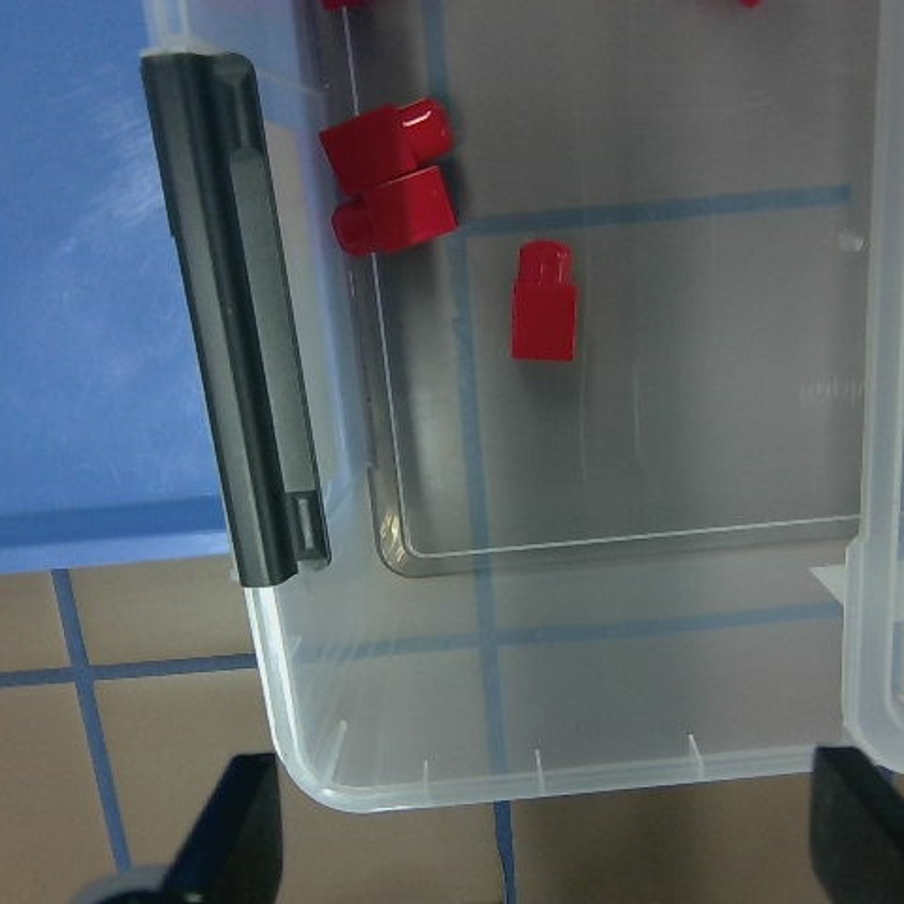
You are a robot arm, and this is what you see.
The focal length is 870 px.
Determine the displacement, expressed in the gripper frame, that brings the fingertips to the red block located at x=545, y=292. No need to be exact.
20mm to the right / 105mm up / 272mm forward.
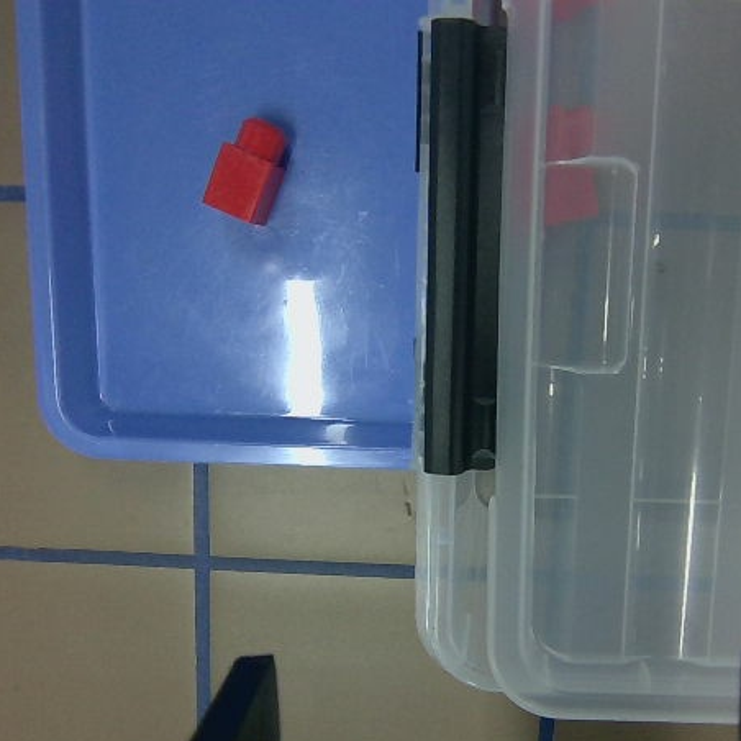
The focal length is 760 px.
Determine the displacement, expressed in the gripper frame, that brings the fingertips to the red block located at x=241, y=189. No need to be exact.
131mm to the left / 144mm up / 293mm forward.
